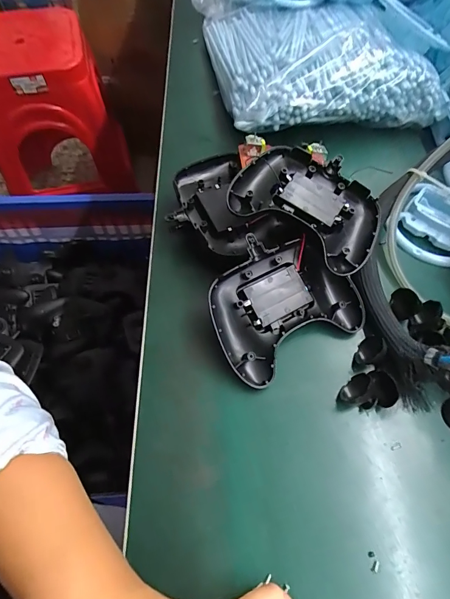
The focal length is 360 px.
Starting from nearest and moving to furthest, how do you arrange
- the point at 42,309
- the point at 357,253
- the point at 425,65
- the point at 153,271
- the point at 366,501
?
the point at 366,501 → the point at 357,253 → the point at 153,271 → the point at 425,65 → the point at 42,309

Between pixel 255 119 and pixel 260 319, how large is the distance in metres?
0.229

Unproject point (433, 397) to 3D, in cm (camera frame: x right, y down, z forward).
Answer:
(16.0, 7.6, 27.6)

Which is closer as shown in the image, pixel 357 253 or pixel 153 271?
pixel 357 253

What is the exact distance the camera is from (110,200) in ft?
2.858

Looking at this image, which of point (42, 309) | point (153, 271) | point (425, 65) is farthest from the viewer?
point (42, 309)

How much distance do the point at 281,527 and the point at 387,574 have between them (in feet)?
0.224

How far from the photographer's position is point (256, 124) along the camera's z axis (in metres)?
0.391

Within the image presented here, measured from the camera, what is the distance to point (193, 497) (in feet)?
0.788

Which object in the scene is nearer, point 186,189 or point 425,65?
point 186,189

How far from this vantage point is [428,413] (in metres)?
0.271

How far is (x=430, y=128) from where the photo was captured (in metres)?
0.430

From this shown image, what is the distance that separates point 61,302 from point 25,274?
0.286 metres

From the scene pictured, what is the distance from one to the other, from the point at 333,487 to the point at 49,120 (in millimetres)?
1240

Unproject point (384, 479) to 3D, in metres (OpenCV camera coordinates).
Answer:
(0.110, 0.125, 0.249)

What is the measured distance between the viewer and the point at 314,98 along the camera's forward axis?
1.238 ft

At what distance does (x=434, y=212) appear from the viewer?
0.349m

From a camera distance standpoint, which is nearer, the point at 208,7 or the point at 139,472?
the point at 139,472

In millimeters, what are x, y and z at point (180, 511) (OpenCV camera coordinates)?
(-29, 138, 235)

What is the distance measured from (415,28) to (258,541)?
0.537m

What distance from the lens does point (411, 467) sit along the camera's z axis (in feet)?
0.829

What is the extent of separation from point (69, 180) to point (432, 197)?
165.9 cm

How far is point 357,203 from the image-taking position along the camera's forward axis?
0.321 m
